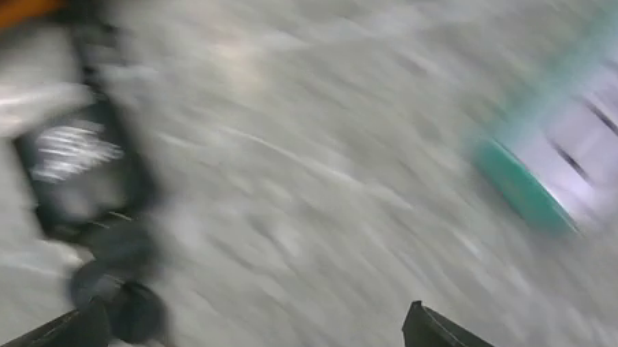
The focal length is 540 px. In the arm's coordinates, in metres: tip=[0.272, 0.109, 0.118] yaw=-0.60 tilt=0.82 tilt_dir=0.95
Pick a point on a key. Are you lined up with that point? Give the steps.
Key: at (140, 312)
Spot straight below the gripper: (259, 280)
Gap right in the picture ≈ -0.056 m
Gap up in the picture ≈ -0.014 m
Picture right, in the arm's axes = (cos(yaw), sin(yaw)) = (cos(-0.60), sin(-0.60)) = (0.825, -0.565)
Picture up, in the arm's axes = (-sin(yaw), cos(yaw)) = (0.565, 0.825)
Move = gap right × picture right + gap up × picture up = -0.056 × (0.825, -0.565) + (-0.014) × (0.565, 0.825) = (-0.054, 0.020) m
Target = tip + move = (0.272, 0.109) + (-0.054, 0.020) = (0.218, 0.129) m
Length of the move = √((-0.054)² + 0.020²) = 0.058 m
Lined up (within 0.02 m)? 0.058 ≥ 0.02, so no
